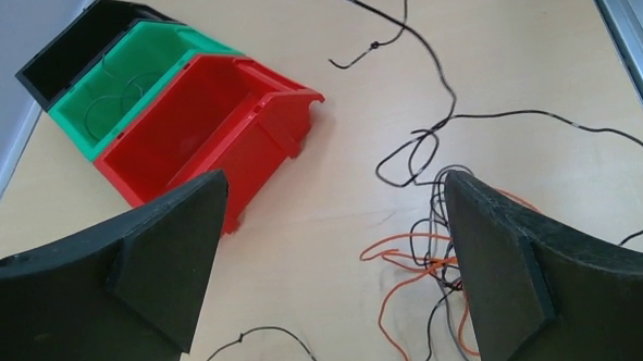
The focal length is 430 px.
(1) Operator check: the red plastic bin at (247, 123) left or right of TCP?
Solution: I'd say left.
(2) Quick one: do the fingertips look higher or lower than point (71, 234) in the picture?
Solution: In the picture, the fingertips appear higher than point (71, 234).
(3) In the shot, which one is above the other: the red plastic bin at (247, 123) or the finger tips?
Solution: In the shot, the red plastic bin at (247, 123) is above the finger tips.
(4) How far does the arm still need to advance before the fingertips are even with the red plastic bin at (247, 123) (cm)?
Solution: Roughly 14cm ahead of the tips.
